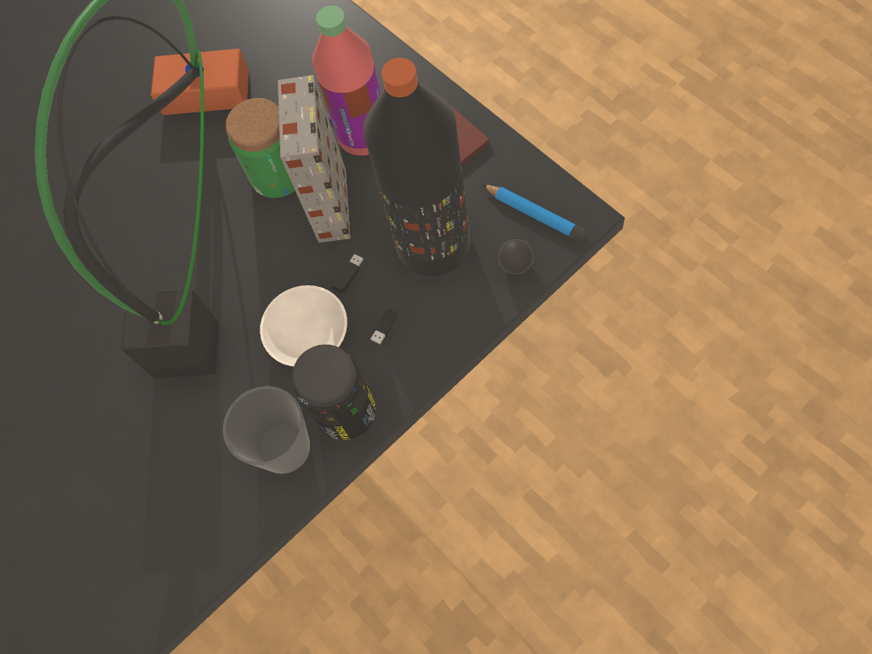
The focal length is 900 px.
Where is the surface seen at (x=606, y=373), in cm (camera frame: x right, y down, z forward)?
(31.6, 8.6, 167.3)

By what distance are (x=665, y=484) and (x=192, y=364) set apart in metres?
0.923

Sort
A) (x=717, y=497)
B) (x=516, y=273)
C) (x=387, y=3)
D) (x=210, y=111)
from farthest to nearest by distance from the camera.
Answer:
(x=387, y=3), (x=717, y=497), (x=210, y=111), (x=516, y=273)

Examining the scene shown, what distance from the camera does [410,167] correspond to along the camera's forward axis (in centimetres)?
83.8

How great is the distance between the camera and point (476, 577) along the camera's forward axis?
61.10 inches

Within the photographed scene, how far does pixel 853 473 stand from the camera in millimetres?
1561

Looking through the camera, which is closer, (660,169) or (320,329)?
(320,329)

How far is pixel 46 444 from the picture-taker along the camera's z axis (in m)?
1.011

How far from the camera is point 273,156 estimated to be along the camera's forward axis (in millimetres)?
1028

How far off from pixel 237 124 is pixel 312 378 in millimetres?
329

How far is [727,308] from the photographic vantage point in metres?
1.700

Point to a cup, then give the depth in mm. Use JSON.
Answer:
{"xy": [267, 430], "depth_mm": 987}

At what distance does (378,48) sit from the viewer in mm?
1185

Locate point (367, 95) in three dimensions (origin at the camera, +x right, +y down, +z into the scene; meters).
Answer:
(-0.078, -0.263, 1.028)

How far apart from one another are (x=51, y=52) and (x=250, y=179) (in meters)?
0.395

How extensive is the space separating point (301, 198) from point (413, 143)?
21.0 centimetres

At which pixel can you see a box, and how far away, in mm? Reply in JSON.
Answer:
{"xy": [312, 157], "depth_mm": 918}

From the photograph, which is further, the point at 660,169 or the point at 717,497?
the point at 660,169

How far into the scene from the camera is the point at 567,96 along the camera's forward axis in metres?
1.921
